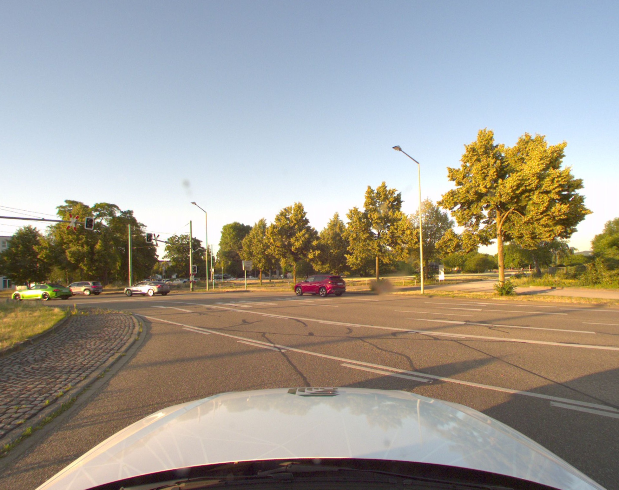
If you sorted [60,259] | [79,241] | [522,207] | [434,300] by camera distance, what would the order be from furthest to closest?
[79,241] → [60,259] → [522,207] → [434,300]

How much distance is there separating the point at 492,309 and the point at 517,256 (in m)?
40.5

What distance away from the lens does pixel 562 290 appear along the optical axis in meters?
20.5

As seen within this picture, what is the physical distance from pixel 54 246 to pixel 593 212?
191 feet

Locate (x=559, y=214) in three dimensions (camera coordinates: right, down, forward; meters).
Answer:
(12.90, -1.54, 16.13)

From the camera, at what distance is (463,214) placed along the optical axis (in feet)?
65.8

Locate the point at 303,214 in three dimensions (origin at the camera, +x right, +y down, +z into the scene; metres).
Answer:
(-0.71, -3.26, 34.04)

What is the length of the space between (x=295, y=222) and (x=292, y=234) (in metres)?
1.27

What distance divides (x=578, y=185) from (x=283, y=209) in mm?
24761

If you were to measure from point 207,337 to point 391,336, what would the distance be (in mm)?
4552

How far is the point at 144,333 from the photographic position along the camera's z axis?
8.04 m

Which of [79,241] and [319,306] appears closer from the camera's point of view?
[319,306]

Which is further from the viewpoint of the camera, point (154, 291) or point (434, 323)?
point (154, 291)

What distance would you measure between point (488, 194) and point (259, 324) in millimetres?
16397

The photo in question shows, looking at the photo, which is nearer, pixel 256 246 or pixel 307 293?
pixel 307 293

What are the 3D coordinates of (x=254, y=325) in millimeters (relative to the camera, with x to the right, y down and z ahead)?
(-1692, 2479, 9369)

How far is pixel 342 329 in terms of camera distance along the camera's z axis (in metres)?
8.39

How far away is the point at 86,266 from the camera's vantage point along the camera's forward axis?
39328mm

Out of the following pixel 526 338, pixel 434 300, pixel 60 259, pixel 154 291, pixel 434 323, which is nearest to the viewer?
pixel 526 338

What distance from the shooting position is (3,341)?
6.64 meters

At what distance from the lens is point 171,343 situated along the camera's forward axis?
679 cm

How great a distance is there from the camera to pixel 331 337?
7.43 metres

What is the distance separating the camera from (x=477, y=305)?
1482cm
